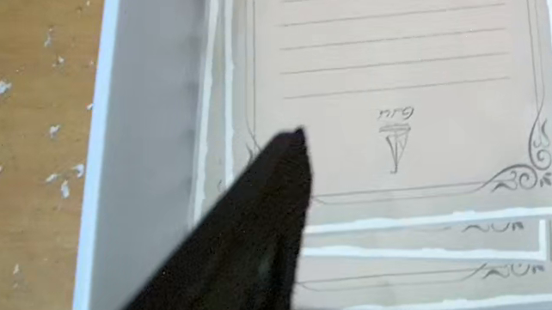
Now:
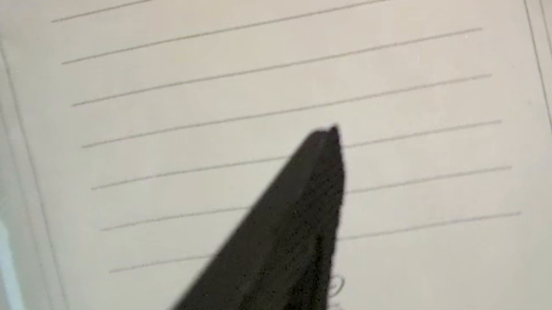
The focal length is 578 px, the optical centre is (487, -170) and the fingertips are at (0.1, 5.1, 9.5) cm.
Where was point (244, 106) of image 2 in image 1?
[372, 10]
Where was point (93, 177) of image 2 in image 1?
[283, 43]
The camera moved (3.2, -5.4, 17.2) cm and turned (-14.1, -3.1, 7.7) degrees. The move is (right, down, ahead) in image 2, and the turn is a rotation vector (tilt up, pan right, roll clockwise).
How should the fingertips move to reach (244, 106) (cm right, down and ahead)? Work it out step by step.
Match in image 1: (372, 10)
Lens distortion: small
With the camera's turn undone = (372, 10) rotated by (14.1, 3.1, -7.7) degrees = (423, -127)
Parallax in y = -127 − 106 = -233 px
Pixels from centre = -127 − (-170) = 43 px
Depth = (focal length × move down − pixels from centre × move ahead) ÷ parallax = (578 × (-5.4) − 43 × 17.2) ÷ (-233) = (-3121.2 − 739.6) ÷ (-233) = -3860.8 ÷ (-233) = 16.6 cm
Right of the camera ≈ -7.0 cm
Down from the camera ≈ 7.4 cm
Offset = (right, down, depth) − fingertips = (-7.0, 7.4, 16.6) − (0.1, 5.1, 9.5) = (-7.1, 2.3, 7.1) cm
Between the fingers? no
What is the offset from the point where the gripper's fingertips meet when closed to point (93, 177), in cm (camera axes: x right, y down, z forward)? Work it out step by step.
Match in image 1: (283, 43)
Lens distortion: small
With the camera's turn undone = (283, 43) rotated by (14.1, 3.1, -7.7) degrees = (347, -89)
Parallax in y = -89 − 177 = -266 px
Pixels from centre = -89 − (-170) = 81 px
Depth = (focal length × move down − pixels from centre × move ahead) ÷ parallax = (578 × (-5.4) − 81 × 17.2) ÷ (-266) = (-3121.2 − 1393.2) ÷ (-266) = -4514.4 ÷ (-266) = 17.0 cm
Right of the camera ≈ -11.7 cm
Down from the camera ≈ 9.5 cm
Offset = (right, down, depth) − fingertips = (-11.7, 9.5, 17.0) − (0.1, 5.1, 9.5) = (-11.8, 4.4, 7.5) cm
Between the fingers? no
